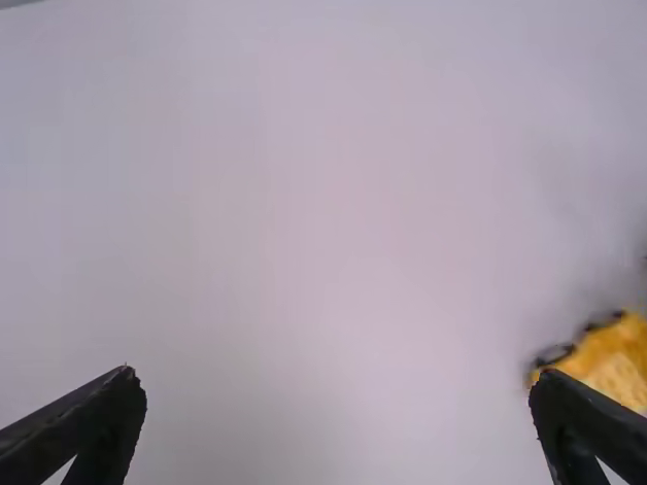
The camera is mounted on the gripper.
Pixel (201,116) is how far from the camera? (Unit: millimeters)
305 mm
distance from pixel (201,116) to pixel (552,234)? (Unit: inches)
11.1 in
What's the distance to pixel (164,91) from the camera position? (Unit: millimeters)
310 mm
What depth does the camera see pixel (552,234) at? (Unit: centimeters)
30.3 cm
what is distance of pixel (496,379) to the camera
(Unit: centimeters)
26.1 cm
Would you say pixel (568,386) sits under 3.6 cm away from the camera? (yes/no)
No
